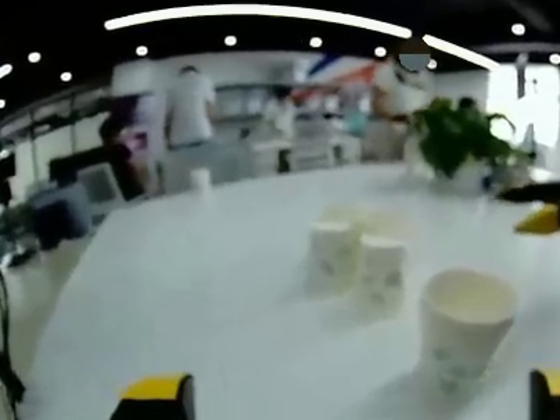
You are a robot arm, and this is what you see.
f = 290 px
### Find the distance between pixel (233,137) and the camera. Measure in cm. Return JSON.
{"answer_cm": 523.6}

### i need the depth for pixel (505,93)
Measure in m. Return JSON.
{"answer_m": 4.188}

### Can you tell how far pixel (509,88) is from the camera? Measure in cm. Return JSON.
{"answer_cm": 407.3}

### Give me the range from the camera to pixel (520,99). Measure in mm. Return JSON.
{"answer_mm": 1638}

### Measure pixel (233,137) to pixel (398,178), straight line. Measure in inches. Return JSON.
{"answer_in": 178.0}

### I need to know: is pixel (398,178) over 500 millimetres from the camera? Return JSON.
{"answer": true}

